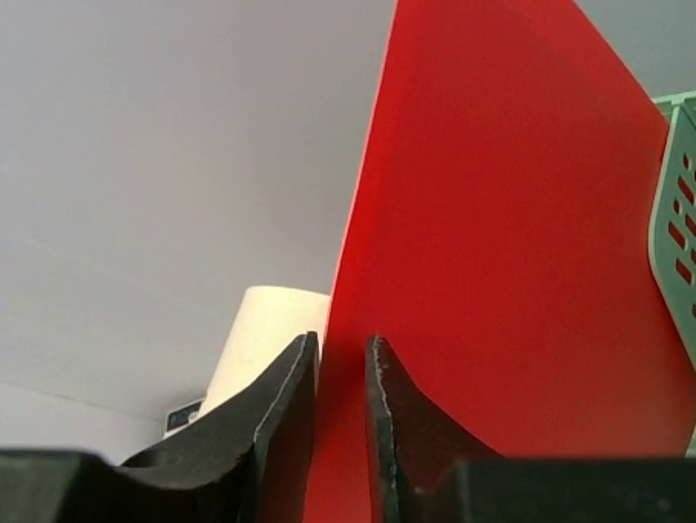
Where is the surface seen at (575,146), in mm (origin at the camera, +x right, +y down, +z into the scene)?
(85, -43, 223)

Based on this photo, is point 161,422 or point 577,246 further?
point 161,422

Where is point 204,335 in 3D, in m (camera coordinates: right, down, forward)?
(-0.199, 0.103, 0.841)

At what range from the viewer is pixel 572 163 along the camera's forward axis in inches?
8.75

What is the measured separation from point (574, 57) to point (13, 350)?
0.876 meters

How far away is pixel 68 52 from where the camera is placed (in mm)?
459

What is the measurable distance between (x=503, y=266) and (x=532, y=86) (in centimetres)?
6.0

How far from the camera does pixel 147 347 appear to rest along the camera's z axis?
86.8 cm

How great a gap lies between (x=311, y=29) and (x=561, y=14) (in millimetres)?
264

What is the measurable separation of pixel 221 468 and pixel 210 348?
0.836 metres

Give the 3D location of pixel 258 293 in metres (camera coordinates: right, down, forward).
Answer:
(-0.078, 0.029, 0.531)

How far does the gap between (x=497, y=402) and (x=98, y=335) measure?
2.450 ft

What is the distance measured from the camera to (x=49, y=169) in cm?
56.3

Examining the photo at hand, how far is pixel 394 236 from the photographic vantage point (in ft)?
0.528

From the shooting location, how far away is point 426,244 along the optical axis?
0.557ft

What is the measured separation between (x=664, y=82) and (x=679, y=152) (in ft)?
0.679

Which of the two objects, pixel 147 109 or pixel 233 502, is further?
pixel 147 109

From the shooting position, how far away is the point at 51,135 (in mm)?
528

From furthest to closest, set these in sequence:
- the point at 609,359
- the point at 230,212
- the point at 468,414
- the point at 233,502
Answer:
the point at 230,212 > the point at 609,359 > the point at 468,414 > the point at 233,502

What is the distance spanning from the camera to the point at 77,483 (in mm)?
36

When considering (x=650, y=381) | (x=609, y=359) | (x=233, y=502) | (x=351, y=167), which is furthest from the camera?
(x=351, y=167)

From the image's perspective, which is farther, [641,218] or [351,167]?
[351,167]

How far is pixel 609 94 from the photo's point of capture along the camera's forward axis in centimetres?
23.5
